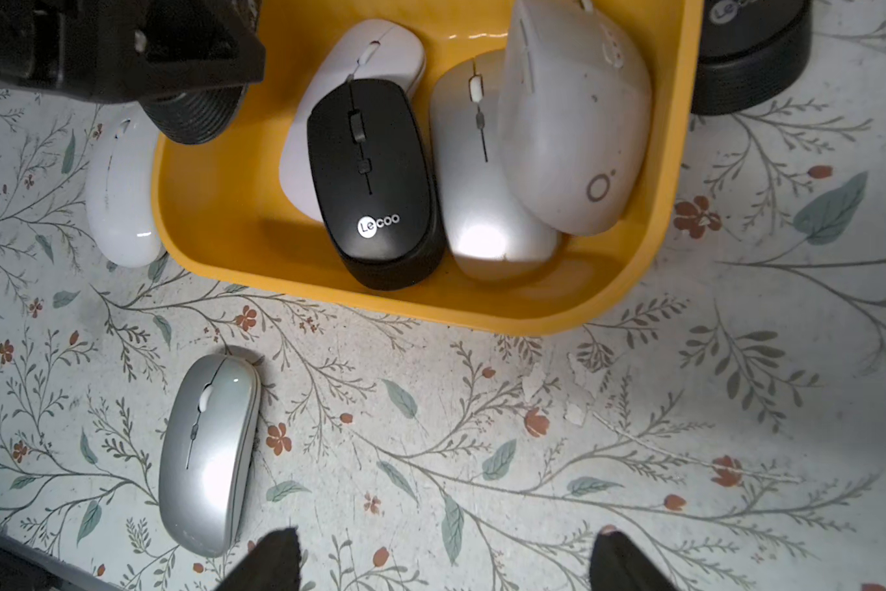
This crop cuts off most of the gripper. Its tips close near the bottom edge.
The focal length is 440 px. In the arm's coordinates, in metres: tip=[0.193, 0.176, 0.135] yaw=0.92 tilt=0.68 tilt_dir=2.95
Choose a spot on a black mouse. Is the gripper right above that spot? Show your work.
Black mouse: at (366, 151)
Spot straight below the gripper: (541, 451)
Error right in the image ≈ -0.074 m
Error up in the image ≈ 0.136 m
Image right, in the arm's axes = (cos(yaw), sin(yaw)) = (cos(0.92), sin(0.92)) = (0.606, 0.796)
Image up, in the arm's axes = (-sin(yaw), cos(yaw)) = (-0.796, 0.606)
Move = error right × image right + error up × image up = -0.074 × (0.606, 0.796) + 0.136 × (-0.796, 0.606) = (-0.153, 0.024) m
New position = tip + move = (0.193, 0.176) + (-0.153, 0.024) = (0.040, 0.200) m
Distance to move = √((-0.153)² + 0.024²) = 0.155 m
Lined up (within 0.02 m)? 0.155 ≥ 0.02, so no
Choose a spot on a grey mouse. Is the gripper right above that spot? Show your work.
Grey mouse: at (205, 457)
Spot straight below the gripper: (541, 451)
Error right in the image ≈ -0.191 m
Error up in the image ≈ -0.011 m
Image right, in the arm's axes = (cos(yaw), sin(yaw)) = (cos(0.92), sin(0.92)) = (0.606, 0.796)
Image up, in the arm's axes = (-sin(yaw), cos(yaw)) = (-0.796, 0.606)
Move = error right × image right + error up × image up = -0.191 × (0.606, 0.796) + (-0.011) × (-0.796, 0.606) = (-0.107, -0.159) m
New position = tip + move = (0.193, 0.176) + (-0.107, -0.159) = (0.086, 0.017) m
Distance to move = √((-0.107)² + (-0.159)²) = 0.192 m
Lined up (within 0.02 m)? 0.192 ≥ 0.02, so no
